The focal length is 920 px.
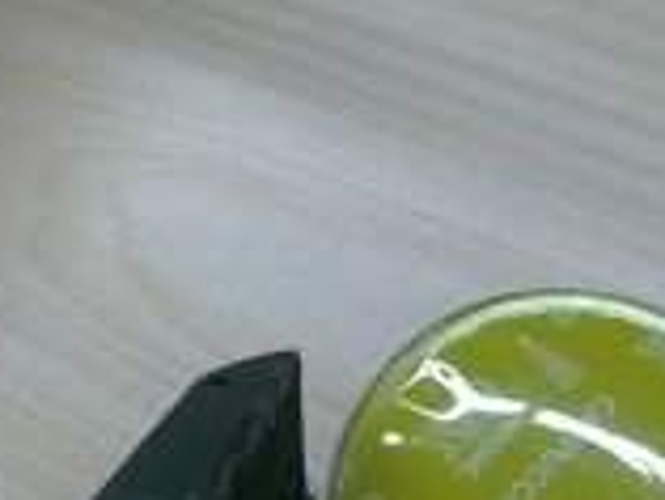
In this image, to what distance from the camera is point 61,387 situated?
0.148 m

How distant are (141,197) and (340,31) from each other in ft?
0.163

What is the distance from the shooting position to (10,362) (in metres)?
0.152

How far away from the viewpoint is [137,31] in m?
0.187

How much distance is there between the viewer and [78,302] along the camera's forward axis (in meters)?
0.156

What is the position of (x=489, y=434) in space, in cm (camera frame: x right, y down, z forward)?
(1.4, 1.7, 8.2)

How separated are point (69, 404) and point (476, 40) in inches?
3.84

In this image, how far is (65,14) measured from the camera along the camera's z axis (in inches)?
7.52

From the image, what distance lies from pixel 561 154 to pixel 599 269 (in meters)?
0.024

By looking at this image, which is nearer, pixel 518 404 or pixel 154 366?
pixel 518 404

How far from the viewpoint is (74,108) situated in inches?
7.02

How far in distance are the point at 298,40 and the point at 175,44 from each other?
0.023 m

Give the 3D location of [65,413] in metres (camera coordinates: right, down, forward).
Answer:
(-0.039, 0.025, 0.146)

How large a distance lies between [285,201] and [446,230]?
1.11 inches

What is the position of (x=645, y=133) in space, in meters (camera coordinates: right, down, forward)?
(0.056, -0.021, 0.162)

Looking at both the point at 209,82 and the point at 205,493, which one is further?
the point at 209,82

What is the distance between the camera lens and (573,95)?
0.552 feet

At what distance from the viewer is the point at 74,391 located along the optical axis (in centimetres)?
14.8

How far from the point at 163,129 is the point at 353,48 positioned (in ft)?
0.125

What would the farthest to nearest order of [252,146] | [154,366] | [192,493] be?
[252,146]
[154,366]
[192,493]

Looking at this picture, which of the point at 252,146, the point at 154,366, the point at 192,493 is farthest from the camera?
the point at 252,146

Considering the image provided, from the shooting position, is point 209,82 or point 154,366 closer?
point 154,366

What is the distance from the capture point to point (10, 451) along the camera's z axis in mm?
144
